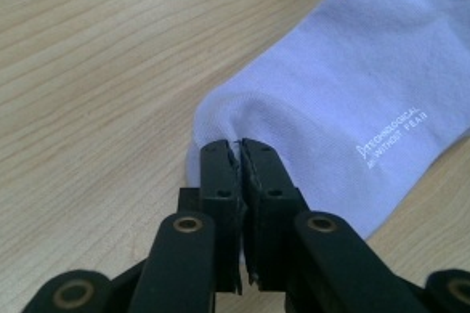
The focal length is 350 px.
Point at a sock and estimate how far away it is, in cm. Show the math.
Pixel: (398, 73)
Opposite edges: (305, 19), (432, 160)
Apparent size = sqrt((432 - 305)^2 + (160 - 19)^2) = 190 px
Actual size ≈ 8.6 cm
Depth = focal length * actual size / apparent size = 350 * 8.6 / 190 = 15.8 cm
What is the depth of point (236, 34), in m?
0.186
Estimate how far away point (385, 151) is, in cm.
14.6
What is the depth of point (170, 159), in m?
0.153
